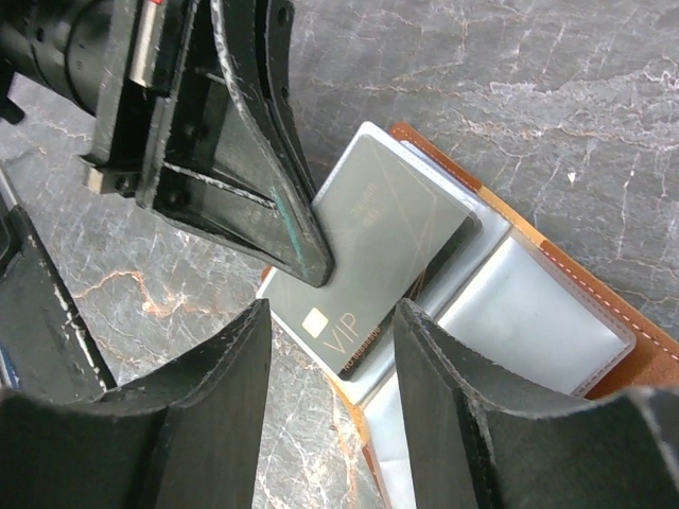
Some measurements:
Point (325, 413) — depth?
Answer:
0.198 metres
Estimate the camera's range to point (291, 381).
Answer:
0.211 metres
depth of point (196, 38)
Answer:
0.168 metres
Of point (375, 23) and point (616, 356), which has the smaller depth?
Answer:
point (616, 356)
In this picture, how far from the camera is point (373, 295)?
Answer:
0.178 metres
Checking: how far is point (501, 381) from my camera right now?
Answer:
0.082 metres
